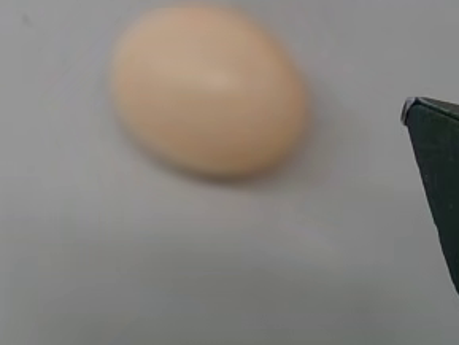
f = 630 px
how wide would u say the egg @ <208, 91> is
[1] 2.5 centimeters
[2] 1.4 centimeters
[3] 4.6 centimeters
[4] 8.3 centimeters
3
